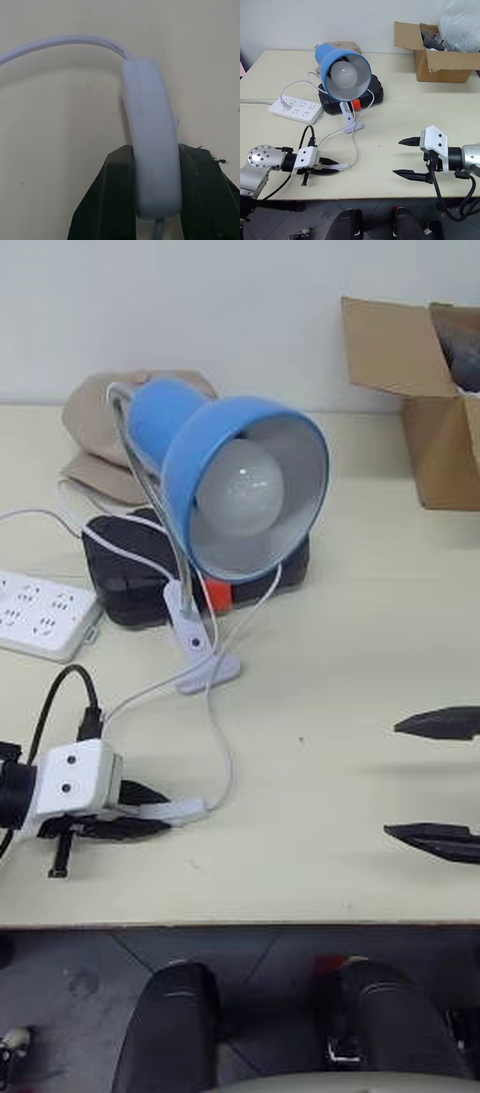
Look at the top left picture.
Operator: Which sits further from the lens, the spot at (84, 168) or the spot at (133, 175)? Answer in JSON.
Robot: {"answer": "spot at (84, 168)"}
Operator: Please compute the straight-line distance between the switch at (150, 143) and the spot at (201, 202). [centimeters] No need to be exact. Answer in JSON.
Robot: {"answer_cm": 2}
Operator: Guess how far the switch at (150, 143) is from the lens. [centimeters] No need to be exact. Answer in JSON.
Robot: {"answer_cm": 8}
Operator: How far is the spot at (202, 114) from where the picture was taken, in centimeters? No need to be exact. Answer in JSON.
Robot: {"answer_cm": 12}
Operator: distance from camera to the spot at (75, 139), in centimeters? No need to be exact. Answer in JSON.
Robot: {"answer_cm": 12}
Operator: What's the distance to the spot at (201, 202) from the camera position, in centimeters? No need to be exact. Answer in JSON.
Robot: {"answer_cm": 6}
